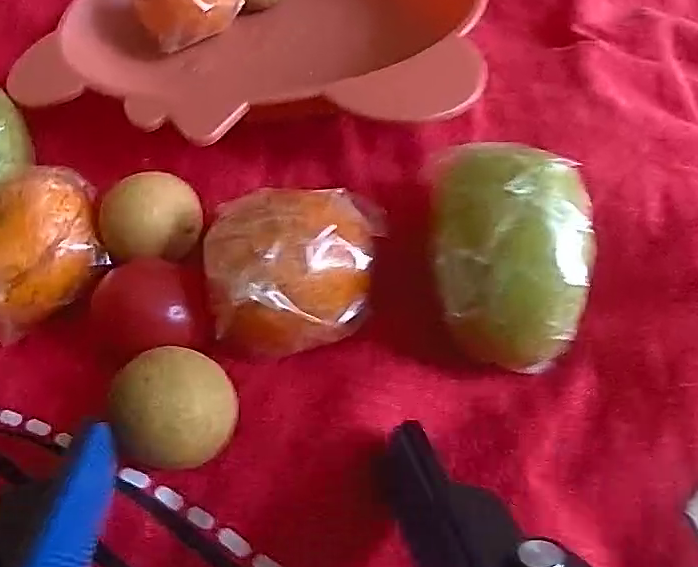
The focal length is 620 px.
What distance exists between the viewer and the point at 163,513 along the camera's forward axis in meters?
0.12

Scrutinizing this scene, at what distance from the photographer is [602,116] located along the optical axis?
174mm

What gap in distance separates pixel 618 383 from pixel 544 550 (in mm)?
62

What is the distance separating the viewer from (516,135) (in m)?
0.17

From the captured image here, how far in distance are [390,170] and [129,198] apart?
0.233 feet

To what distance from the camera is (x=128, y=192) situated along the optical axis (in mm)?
149

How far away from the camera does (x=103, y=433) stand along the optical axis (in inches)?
4.25

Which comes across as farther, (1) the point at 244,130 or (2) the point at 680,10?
(2) the point at 680,10

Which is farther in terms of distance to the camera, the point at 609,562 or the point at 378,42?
the point at 378,42

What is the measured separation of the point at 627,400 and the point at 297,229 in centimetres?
8.3

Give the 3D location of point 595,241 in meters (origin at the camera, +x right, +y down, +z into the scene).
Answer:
(0.064, -0.011, 0.150)

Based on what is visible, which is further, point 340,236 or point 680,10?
point 680,10

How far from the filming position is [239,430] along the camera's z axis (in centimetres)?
12.8

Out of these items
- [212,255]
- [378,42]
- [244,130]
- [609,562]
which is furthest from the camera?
[378,42]

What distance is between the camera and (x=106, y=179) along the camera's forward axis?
0.17 metres

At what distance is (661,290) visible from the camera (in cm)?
13.9

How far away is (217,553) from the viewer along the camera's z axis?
110mm

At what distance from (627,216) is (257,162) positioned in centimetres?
10.6

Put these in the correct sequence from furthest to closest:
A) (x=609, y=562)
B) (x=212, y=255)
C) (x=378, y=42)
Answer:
(x=378, y=42) → (x=212, y=255) → (x=609, y=562)

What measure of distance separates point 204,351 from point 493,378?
6.5cm

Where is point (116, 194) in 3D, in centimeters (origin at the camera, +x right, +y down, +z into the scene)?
(-6.0, -2.3, 15.0)

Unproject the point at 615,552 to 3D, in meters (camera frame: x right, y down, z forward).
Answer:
(0.056, 0.054, 0.109)

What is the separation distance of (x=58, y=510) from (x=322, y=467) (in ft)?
0.18
